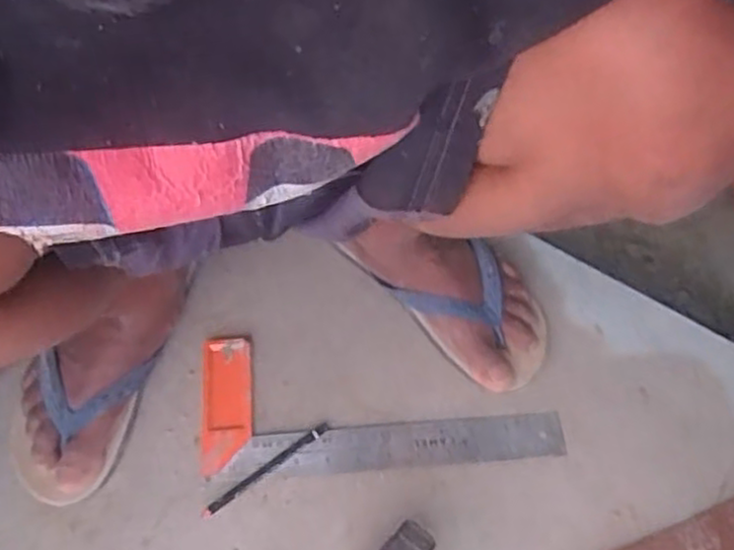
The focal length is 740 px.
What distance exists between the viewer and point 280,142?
10.31 inches

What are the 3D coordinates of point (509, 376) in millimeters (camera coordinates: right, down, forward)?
(123, 87, 640)

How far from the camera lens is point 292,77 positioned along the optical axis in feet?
0.809

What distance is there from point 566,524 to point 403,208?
35.9 cm

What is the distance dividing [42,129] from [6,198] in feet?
0.082

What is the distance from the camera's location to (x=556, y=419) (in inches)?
25.10

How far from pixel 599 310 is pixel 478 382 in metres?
0.143

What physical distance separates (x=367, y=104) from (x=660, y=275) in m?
0.581

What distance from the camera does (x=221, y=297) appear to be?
69.0 centimetres

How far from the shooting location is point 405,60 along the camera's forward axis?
0.236m

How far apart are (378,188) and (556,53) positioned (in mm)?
120

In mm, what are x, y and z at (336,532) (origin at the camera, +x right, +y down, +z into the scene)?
(-24, 207, 594)

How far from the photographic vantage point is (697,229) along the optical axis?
2.556ft

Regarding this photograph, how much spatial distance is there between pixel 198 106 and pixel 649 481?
517 mm

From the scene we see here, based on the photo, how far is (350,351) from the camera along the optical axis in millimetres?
666

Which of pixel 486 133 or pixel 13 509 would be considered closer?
pixel 486 133

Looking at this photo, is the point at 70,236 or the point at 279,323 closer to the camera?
the point at 70,236

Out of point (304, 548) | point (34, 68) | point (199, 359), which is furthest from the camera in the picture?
point (199, 359)

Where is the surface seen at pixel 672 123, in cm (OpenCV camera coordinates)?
(11.2, -5.5, 27.0)

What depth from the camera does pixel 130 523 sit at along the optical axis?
0.599 metres

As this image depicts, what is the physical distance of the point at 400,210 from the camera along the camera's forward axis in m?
0.369

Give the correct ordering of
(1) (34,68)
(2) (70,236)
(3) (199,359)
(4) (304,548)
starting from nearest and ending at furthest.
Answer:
(1) (34,68) < (2) (70,236) < (4) (304,548) < (3) (199,359)

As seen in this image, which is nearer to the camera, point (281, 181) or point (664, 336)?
point (281, 181)
